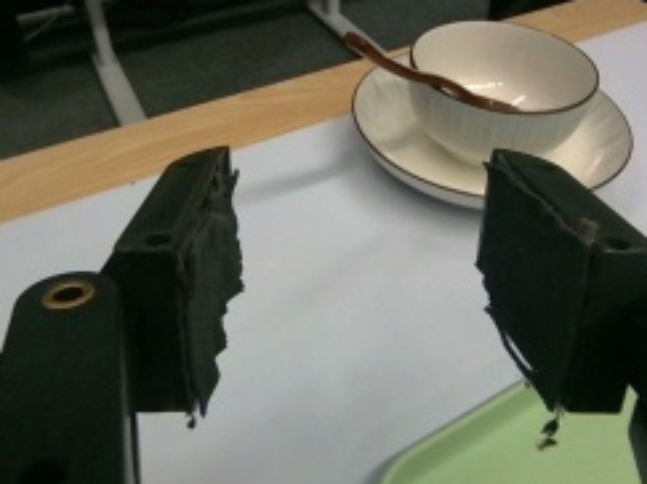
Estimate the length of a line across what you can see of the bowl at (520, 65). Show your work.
Actual span ≈ 10.9 cm
Edges: (411, 93), (595, 93)
Apparent span = 595 − 411 = 184 px
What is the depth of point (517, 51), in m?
0.396
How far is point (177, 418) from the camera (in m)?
0.257
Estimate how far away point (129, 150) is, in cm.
43.7
